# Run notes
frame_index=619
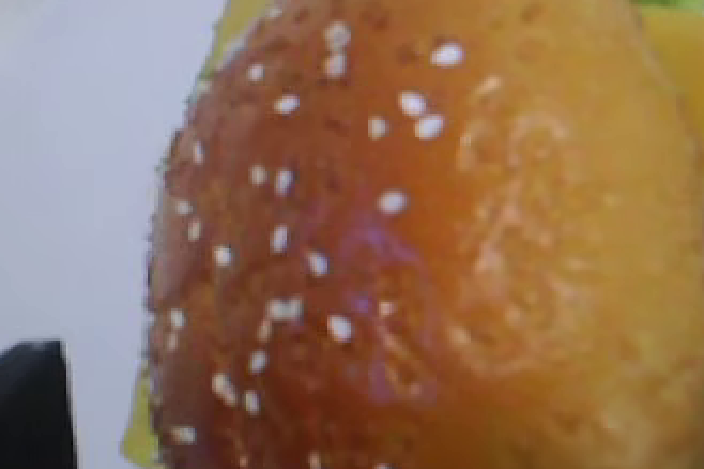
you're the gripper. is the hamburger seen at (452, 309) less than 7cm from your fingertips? yes
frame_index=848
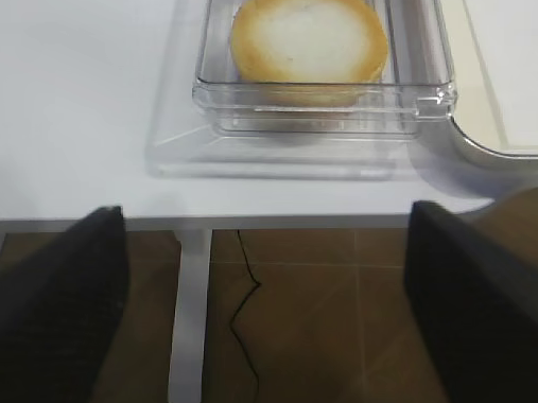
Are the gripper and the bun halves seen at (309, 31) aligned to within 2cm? no
